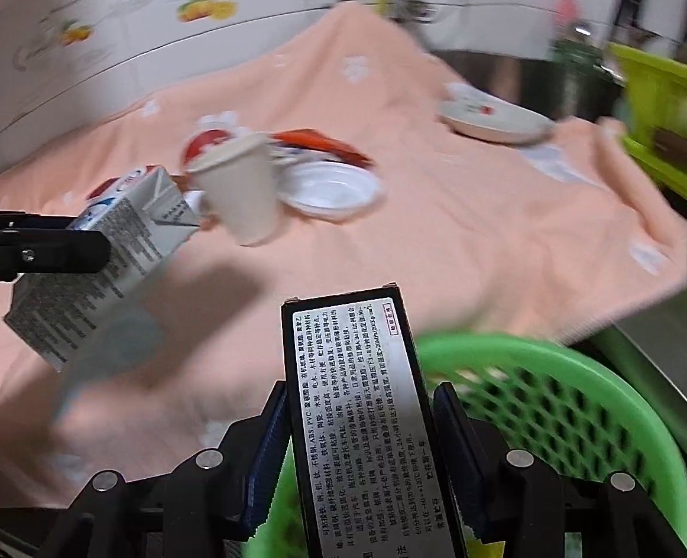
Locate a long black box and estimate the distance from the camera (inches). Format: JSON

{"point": [376, 464], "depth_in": 4}

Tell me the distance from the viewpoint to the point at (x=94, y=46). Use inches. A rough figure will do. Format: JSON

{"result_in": 17}

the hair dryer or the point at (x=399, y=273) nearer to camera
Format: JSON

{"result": null}

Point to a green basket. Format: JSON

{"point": [568, 400]}

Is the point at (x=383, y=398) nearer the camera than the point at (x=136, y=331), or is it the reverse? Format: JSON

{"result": "point at (x=383, y=398)"}

